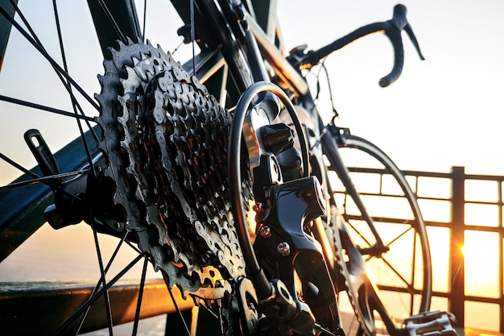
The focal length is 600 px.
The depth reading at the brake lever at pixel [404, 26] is one hundred twenty centimetres.
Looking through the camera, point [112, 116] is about sixty-four centimetres away.
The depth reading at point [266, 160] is sixty-six centimetres.
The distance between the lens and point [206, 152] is seventy centimetres.
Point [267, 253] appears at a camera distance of sixty-five centimetres.
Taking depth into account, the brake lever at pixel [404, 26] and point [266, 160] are sixty-seven centimetres apart.
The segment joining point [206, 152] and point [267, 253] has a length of fourteen centimetres.
